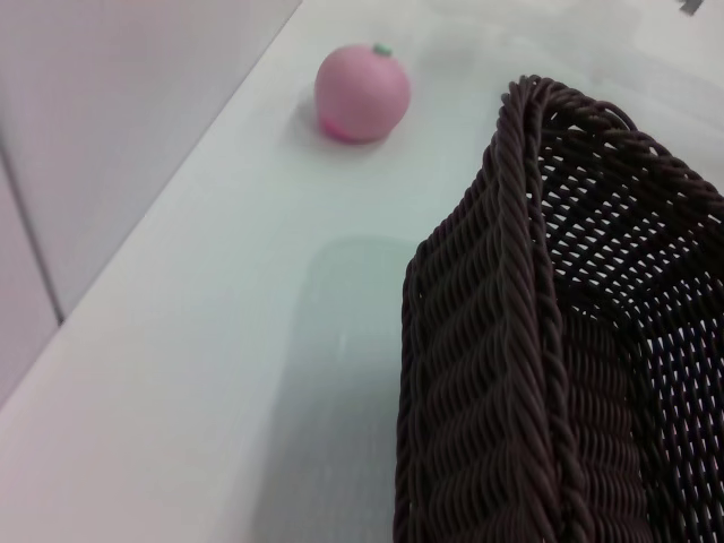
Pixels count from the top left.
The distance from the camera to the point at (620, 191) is 12.8in.
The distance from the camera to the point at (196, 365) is 14.4in.
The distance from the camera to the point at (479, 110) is 20.5in.
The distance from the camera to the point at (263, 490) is 13.0in.
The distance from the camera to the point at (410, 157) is 18.9in.
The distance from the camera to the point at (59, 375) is 13.8in.
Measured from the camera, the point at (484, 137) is 19.8in away.
